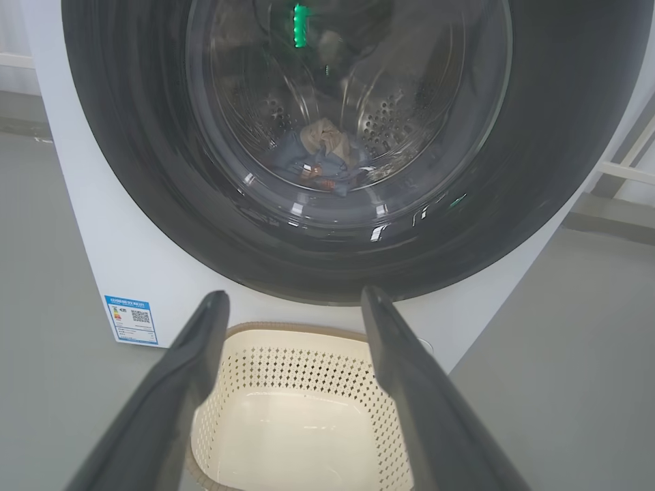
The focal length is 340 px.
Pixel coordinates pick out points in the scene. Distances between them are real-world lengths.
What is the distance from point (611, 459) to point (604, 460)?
15mm

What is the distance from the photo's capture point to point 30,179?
2.671 ft

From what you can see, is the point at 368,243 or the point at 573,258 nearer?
the point at 368,243

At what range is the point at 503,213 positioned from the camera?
1.096 feet

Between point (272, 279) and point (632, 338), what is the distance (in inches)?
34.63

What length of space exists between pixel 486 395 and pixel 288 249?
463 millimetres

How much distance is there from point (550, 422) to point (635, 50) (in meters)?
0.567

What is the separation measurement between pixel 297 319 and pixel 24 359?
43.7 cm

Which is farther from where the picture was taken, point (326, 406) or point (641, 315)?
point (641, 315)

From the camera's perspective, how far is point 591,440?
0.557m

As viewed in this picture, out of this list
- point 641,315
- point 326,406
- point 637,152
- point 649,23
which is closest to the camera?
point 649,23

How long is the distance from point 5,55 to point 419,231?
52.10 inches

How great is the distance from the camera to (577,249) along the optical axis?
42.99 inches

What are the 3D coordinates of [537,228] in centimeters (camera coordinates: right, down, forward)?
(21.2, -1.7, 34.6)

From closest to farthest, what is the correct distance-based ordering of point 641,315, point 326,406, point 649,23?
point 649,23, point 326,406, point 641,315

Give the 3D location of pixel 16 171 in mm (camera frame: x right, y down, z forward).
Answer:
(-856, -204, 832)

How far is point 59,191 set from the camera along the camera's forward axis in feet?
2.643

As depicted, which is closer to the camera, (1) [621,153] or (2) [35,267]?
(2) [35,267]

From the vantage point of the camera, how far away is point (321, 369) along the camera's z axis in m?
0.522

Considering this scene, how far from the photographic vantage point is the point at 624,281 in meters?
0.982

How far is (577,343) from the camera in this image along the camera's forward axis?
74.1cm

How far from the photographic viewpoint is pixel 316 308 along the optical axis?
18.66 inches

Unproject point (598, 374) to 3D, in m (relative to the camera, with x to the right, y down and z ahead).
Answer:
(0.535, 0.256, 0.677)
